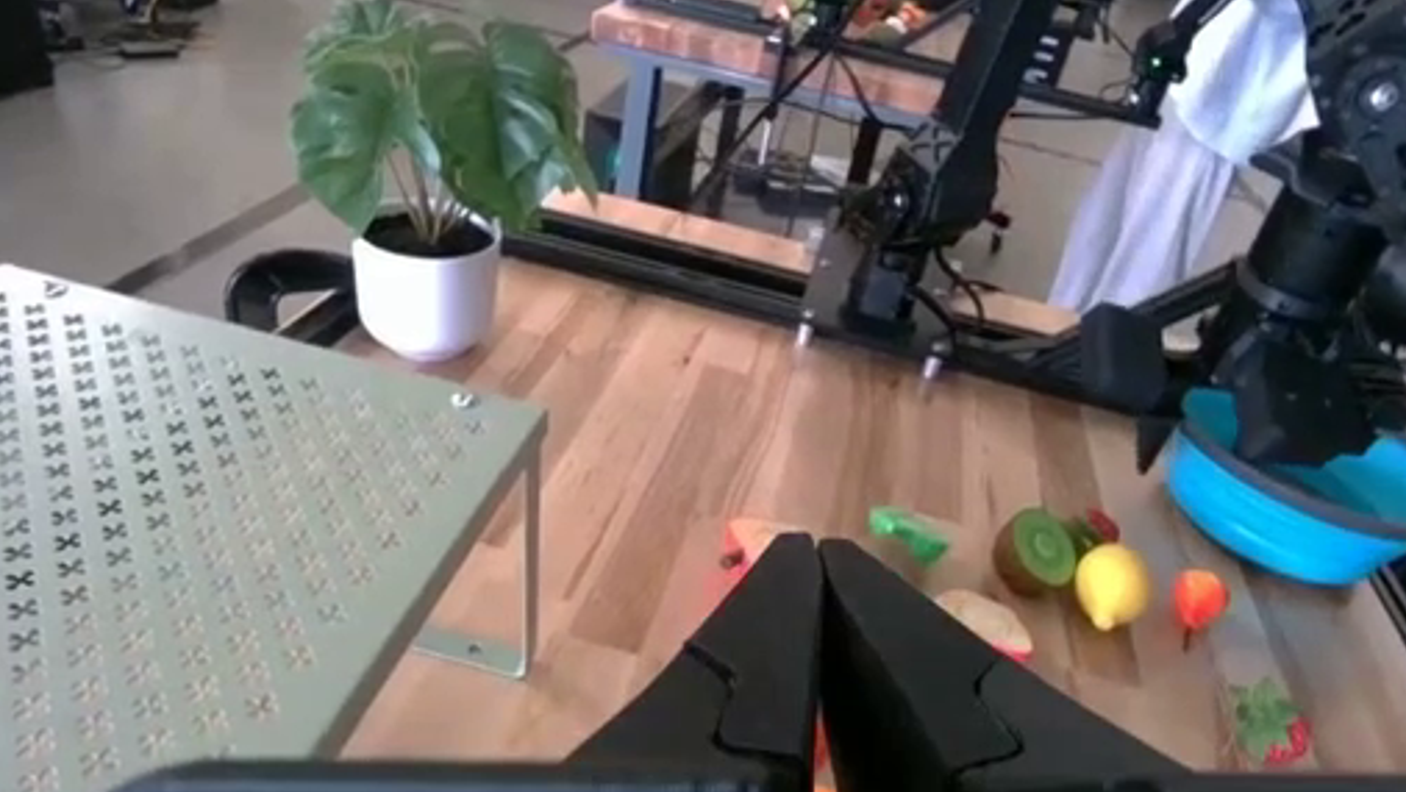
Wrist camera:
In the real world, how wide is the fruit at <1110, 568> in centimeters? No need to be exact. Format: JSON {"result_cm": 4}
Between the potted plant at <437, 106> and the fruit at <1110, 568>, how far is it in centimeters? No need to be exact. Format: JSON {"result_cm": 46}
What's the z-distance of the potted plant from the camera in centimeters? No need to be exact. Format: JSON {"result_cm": 49}
